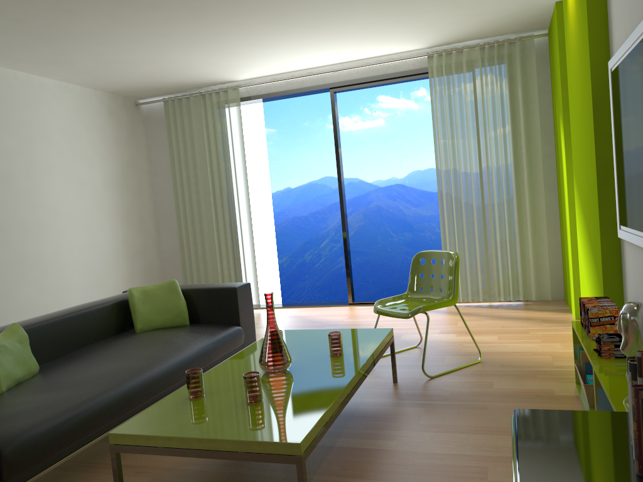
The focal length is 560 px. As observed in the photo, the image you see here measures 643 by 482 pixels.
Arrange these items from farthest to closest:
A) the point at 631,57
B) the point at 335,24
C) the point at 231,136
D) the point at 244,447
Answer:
the point at 231,136
the point at 335,24
the point at 631,57
the point at 244,447

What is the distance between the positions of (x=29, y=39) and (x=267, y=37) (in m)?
1.87

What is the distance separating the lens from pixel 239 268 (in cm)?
651

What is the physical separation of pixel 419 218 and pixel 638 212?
31.7ft

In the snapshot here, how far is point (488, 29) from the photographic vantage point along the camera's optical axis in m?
5.16

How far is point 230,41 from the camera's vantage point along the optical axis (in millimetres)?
4812

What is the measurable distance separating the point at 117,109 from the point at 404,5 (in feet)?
12.0

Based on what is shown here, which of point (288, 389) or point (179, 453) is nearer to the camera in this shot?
point (179, 453)

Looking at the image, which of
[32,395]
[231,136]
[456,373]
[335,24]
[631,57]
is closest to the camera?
[631,57]

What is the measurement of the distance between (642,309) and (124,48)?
434 centimetres

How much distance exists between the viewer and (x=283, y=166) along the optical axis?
12.2m

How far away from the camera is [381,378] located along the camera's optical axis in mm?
3637

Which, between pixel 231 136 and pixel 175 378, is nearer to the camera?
pixel 175 378

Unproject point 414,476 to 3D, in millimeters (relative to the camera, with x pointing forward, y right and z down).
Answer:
(2323, 386, 981)

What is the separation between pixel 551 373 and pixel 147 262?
4872mm

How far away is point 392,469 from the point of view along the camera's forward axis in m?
2.40

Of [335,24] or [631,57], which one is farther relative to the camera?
[335,24]

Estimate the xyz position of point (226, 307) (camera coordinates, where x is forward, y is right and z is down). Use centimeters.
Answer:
(412, -70, 49)

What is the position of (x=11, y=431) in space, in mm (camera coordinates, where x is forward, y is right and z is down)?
(2261, -1258, 774)

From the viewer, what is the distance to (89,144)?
5.94 metres

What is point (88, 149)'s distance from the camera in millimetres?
5916

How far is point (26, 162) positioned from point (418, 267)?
3.71 meters

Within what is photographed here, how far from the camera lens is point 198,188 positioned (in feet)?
21.7
